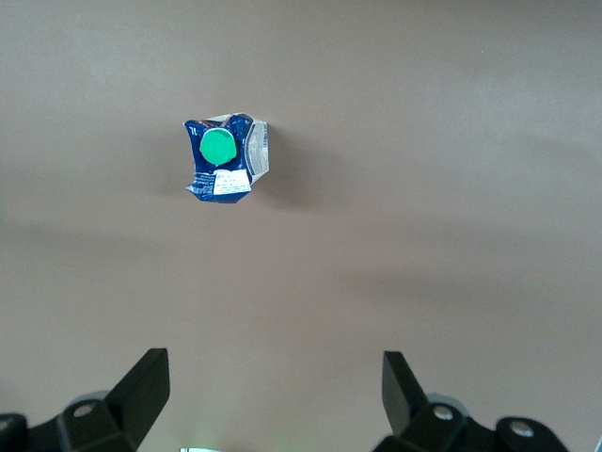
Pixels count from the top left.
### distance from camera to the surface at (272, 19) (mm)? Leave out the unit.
482

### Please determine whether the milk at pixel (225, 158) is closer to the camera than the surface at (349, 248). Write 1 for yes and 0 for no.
1

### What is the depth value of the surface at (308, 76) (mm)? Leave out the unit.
501

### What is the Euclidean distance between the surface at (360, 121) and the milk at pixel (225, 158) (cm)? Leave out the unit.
25.0

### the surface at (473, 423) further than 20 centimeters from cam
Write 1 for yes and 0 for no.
0

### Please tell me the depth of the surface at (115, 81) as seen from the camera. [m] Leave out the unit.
0.500

